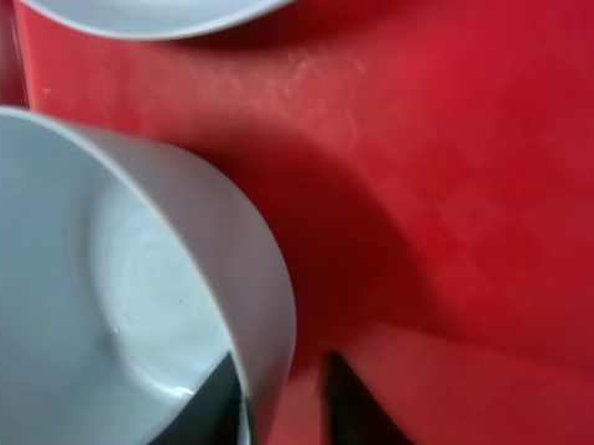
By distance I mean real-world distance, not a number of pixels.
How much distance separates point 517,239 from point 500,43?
0.042 metres

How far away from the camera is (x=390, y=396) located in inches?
4.53

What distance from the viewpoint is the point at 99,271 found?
142mm

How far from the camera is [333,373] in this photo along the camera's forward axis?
8.2 cm

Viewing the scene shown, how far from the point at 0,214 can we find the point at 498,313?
14.1cm

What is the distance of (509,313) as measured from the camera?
9.6 centimetres

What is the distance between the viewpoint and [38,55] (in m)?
0.139

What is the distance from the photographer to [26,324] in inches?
5.19

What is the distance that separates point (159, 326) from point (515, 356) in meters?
0.110

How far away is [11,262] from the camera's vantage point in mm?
125

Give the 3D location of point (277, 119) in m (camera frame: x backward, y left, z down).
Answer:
(-0.108, 0.005, -0.028)

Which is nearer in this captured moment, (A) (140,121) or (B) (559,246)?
(B) (559,246)

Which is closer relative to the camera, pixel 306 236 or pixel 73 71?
pixel 306 236

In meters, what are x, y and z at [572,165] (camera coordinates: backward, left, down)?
(-0.084, -0.057, -0.012)

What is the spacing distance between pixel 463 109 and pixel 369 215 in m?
0.033

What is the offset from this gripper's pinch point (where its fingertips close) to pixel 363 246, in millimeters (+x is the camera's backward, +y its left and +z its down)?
(-12, -21, -28)

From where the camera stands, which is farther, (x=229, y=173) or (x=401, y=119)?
(x=229, y=173)

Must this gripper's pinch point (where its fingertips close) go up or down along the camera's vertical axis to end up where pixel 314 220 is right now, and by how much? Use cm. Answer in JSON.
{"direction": "up", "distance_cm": 3.5}

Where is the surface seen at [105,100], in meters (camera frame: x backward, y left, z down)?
(-0.131, 0.064, -0.041)

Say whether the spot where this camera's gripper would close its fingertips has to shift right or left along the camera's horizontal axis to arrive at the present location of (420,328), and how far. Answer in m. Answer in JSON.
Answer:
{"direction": "right", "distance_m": 0.036}

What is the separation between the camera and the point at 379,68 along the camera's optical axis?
0.094 m

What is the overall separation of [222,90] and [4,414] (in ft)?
0.403

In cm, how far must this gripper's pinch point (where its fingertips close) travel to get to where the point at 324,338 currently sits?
2.7

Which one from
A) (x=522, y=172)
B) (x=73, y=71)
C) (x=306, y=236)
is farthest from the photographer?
(x=73, y=71)

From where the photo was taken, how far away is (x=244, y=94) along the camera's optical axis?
0.110 m

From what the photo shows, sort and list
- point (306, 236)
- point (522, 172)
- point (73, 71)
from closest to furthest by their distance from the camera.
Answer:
1. point (522, 172)
2. point (306, 236)
3. point (73, 71)

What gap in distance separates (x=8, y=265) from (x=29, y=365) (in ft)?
0.115
